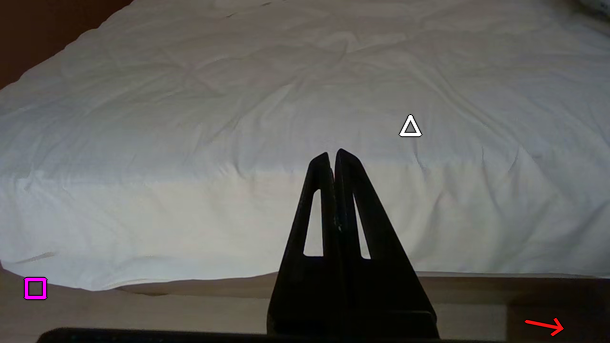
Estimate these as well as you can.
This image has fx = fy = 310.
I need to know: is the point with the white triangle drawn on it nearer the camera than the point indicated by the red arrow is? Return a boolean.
true
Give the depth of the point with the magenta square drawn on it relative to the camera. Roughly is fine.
98cm
